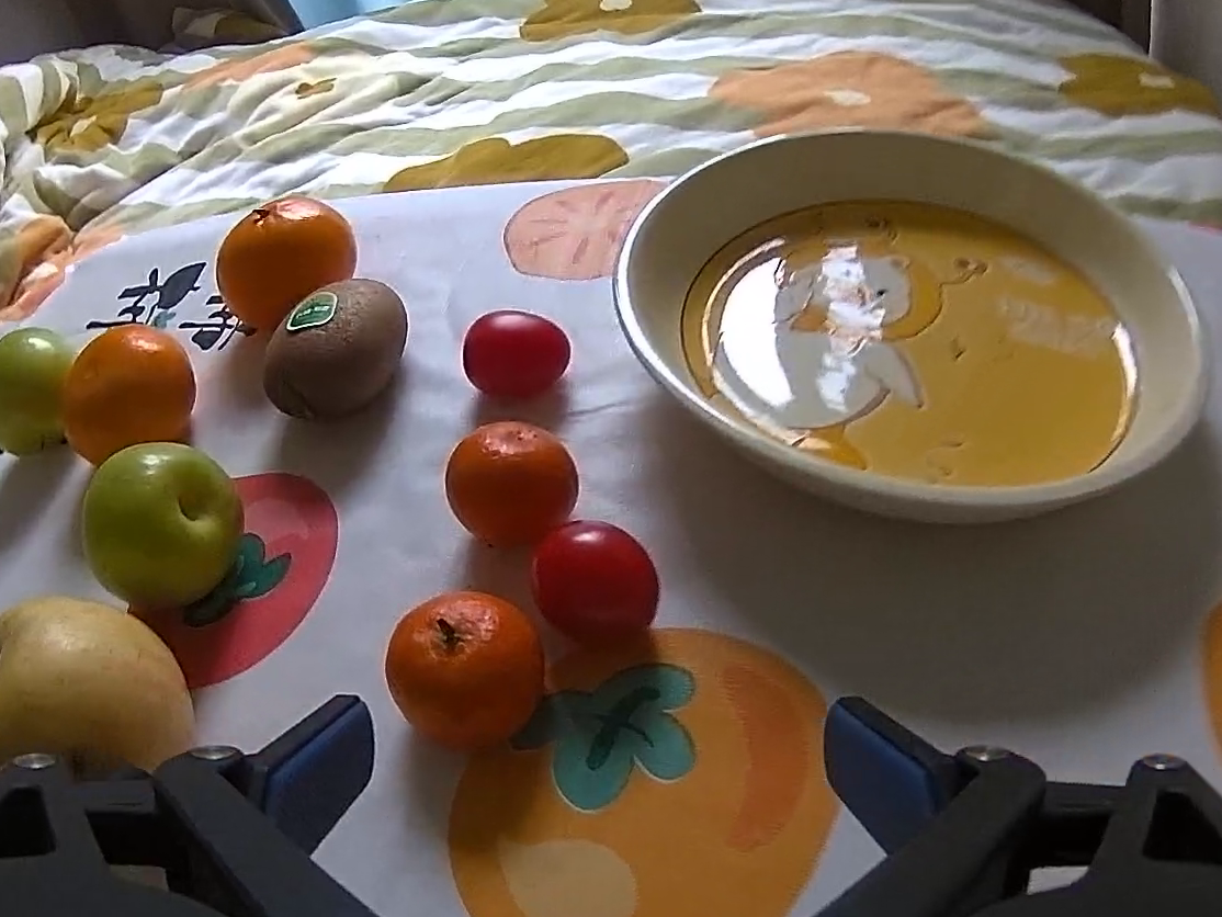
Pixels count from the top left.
Would a block dropped immediately to the image-right of the red tomato located at (596, 585) crowd the space between the red tomato located at (596, 585) and the green apple located at (163, 525)? Return JSON. -> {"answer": "no"}
If the red tomato located at (596, 585) and the green apple located at (163, 525) were packed into a tray keeping their left-to-right order from the photo, which end would the green apple located at (163, 525) go in, right or left? Return JSON. -> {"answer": "left"}
